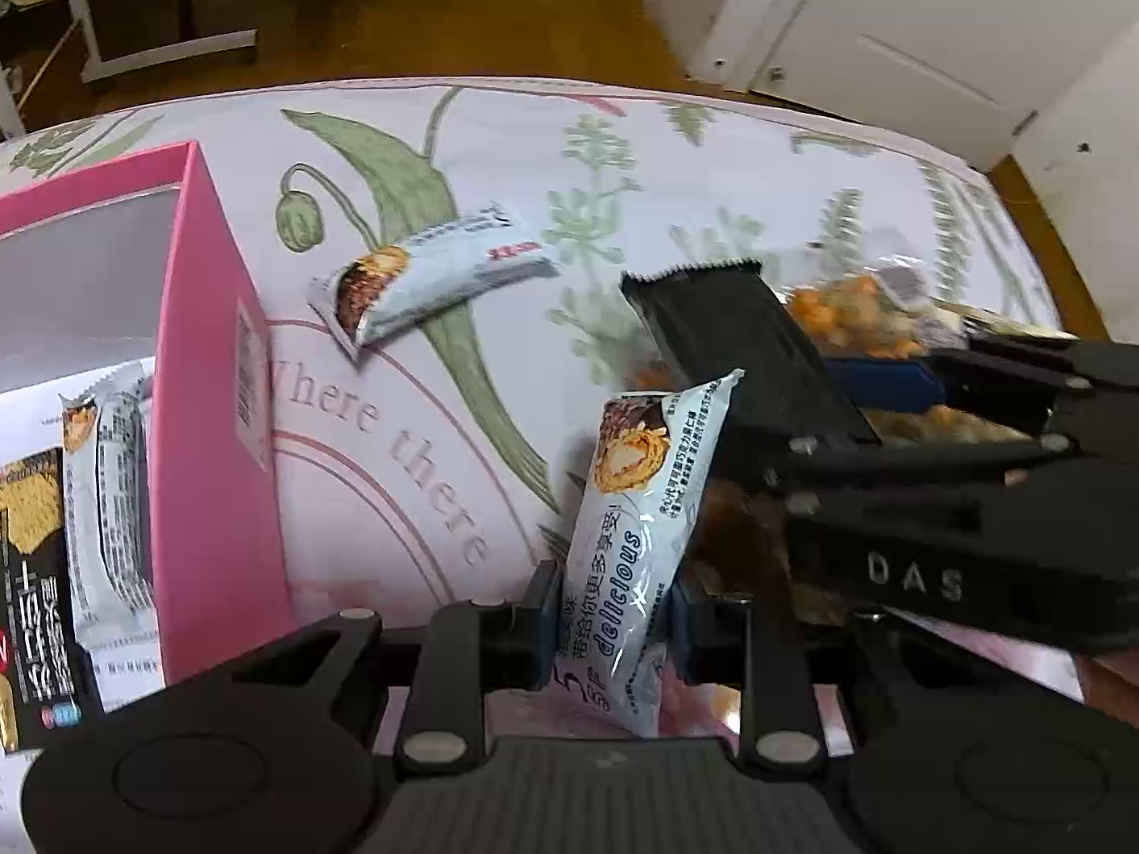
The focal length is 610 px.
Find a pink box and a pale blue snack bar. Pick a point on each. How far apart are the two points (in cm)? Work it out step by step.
Pink box: at (220, 450), depth ~ 13.4 cm
Pale blue snack bar: at (640, 531), depth ~ 13.1 cm
Difference in the image plane ~ 10.9 cm
Depth difference = 13.4 - 13.1 = 0.3 cm
Distance = sqrt(difference in the image plane**2 + depth difference**2) = sqrt(10.9**2 + 0.3**2) = 10.9 cm
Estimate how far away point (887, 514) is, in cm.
10.6
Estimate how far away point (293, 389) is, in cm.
21.6
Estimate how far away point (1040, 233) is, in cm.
126.7
